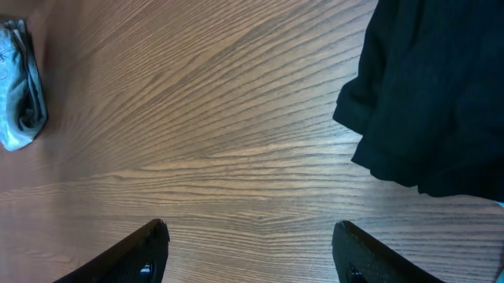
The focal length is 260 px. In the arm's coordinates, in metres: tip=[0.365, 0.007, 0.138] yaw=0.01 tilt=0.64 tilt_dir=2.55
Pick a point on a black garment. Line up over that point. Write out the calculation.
Black garment: at (420, 102)
Going straight down, the gripper lands at: (340, 168)
Offset right in the picture ≈ 0.055 m
Offset up in the picture ≈ 0.053 m
Picture right, in the arm's axes = (cos(yaw), sin(yaw)) = (cos(0.01), sin(0.01)) = (1.000, 0.010)
Picture up, in the arm's axes = (-sin(yaw), cos(yaw)) = (-0.010, 1.000)
Move = offset right × picture right + offset up × picture up = 0.055 × (1.000, 0.010) + 0.053 × (-0.010, 1.000) = (0.054, 0.054) m
New position = tip + move = (0.365, 0.007) + (0.054, 0.054) = (0.419, 0.061) m
Distance to move = √(0.054² + 0.054²) = 0.076 m
Lined up already (within 0.02 m)? 0.076 ≥ 0.02, so no
